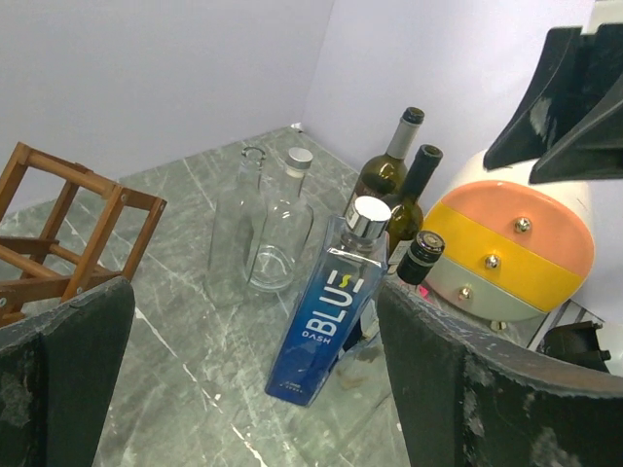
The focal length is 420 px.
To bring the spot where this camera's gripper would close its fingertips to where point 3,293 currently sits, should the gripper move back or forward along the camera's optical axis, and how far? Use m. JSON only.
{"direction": "forward", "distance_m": 0.150}

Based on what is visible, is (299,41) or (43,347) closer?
(43,347)

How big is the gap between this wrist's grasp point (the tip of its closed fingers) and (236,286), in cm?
47.8

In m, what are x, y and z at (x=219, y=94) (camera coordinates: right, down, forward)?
(-0.188, -0.283, 0.842)

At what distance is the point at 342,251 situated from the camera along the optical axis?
0.37 metres

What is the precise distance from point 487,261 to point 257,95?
584mm

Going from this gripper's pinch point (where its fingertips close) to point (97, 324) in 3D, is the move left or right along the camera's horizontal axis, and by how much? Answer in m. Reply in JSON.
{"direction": "left", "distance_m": 0.038}

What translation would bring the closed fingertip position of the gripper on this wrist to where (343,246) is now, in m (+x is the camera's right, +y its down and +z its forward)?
(0.048, -0.007, 0.226)

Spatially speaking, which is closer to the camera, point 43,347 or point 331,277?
point 43,347

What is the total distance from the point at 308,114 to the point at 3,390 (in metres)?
1.08

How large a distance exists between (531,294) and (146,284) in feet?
1.89

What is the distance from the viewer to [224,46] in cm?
77.9

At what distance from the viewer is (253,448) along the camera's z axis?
1.612 ft

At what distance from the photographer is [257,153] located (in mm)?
479

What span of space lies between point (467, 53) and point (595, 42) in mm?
504

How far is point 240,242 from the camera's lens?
0.54m

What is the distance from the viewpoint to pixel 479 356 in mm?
85

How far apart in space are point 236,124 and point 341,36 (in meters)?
0.31

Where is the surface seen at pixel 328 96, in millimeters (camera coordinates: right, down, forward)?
(39, -334, 1034)

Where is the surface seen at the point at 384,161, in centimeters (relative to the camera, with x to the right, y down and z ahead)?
(10.6, -10.5, 63.0)

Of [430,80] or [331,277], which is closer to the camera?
[331,277]

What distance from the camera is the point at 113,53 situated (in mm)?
625

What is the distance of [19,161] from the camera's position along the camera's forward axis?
410mm

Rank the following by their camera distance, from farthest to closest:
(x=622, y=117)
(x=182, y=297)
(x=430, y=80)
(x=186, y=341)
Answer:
(x=430, y=80) > (x=182, y=297) > (x=186, y=341) > (x=622, y=117)

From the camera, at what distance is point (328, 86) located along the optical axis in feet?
3.36

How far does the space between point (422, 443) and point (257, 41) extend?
85.8cm

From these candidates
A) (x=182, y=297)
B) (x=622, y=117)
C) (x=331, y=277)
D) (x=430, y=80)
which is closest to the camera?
(x=622, y=117)
